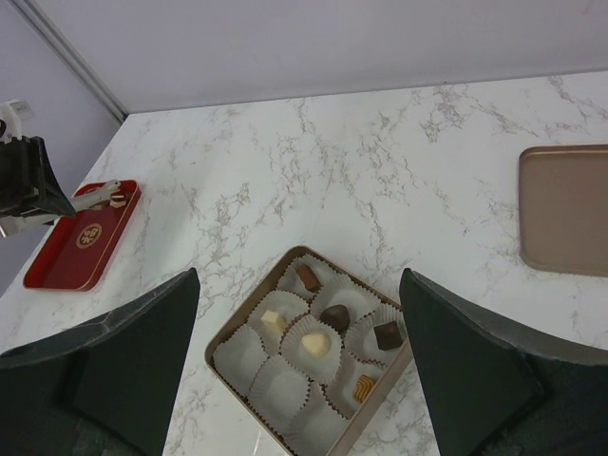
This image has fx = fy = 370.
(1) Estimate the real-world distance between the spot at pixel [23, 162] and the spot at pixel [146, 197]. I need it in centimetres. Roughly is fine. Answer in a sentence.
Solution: The vector from the spot at pixel [23, 162] to the spot at pixel [146, 197] has a length of 25 centimetres.
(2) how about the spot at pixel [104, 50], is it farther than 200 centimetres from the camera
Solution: no
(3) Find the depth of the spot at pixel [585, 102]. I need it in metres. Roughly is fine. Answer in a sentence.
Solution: In camera coordinates, the spot at pixel [585, 102] has a depth of 0.53 metres.
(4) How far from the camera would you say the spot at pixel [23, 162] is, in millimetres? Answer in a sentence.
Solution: The spot at pixel [23, 162] is at a depth of 483 millimetres.
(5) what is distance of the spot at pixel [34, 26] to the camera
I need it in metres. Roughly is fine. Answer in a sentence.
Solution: Measured from the camera, the spot at pixel [34, 26] is 0.77 metres away.
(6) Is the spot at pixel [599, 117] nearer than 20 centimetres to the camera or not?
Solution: no
